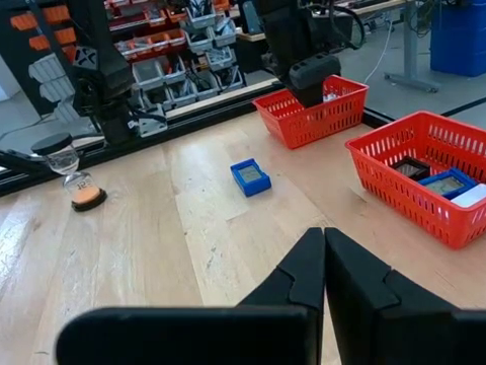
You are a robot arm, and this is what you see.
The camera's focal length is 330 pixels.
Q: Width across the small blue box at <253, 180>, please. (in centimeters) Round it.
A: Approximately 4 cm.
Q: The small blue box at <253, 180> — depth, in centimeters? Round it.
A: Approximately 40 cm.
